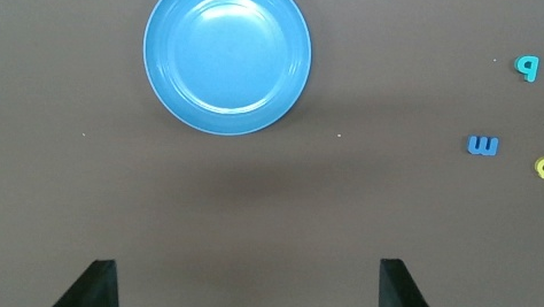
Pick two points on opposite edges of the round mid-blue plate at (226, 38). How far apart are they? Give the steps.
Actual span ≈ 19.7 cm
Opposite edges: (144, 51), (310, 51)
Span in the image = 310 − 144 = 166 px
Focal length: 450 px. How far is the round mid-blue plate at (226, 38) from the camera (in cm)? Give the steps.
Depth = focal length × actual span ÷ span in the image = 450 × 19.7 ÷ 166 = 53.4 cm
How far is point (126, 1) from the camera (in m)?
0.536
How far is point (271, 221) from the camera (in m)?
0.586
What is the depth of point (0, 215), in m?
0.585
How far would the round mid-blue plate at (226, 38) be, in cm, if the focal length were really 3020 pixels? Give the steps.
Depth = focal length × actual span ÷ span in the image = 3020 × 19.7 ÷ 166 = 358.4 cm
